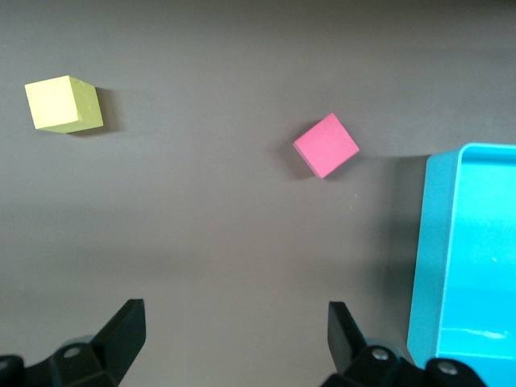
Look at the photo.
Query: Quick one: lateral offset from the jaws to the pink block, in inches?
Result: right: 3.9 inches
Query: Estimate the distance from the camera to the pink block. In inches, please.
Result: 15.7 inches
